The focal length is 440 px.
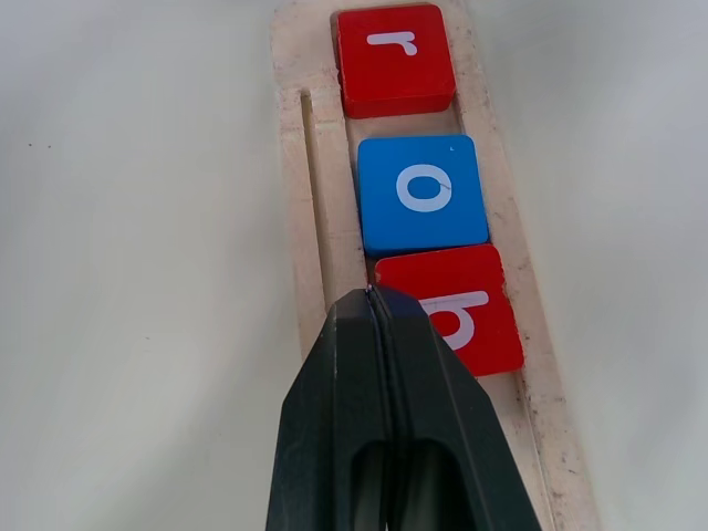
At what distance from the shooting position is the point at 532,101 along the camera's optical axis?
13.7 cm

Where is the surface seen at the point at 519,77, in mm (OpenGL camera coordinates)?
(55, 60, -140)

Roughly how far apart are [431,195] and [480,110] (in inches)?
1.37

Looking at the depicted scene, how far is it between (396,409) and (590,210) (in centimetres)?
9.8

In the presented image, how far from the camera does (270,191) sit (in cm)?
13.4

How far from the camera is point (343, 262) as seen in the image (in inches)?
4.53

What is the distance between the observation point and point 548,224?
12.7 cm

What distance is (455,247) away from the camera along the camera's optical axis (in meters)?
0.109

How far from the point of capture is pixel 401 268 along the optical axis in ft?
0.341

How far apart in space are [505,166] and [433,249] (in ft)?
0.115

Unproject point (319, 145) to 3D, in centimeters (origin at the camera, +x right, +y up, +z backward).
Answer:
(-0.8, 3.4, -12.4)

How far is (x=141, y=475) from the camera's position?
11.5 centimetres

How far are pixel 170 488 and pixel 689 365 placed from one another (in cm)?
13.9

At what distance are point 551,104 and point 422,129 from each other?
0.045 meters

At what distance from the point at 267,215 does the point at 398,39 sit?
6.3cm

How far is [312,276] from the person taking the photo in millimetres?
115

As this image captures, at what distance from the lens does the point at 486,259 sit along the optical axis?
10.6cm

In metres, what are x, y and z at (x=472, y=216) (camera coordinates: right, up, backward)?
(0.032, 0.012, -0.110)
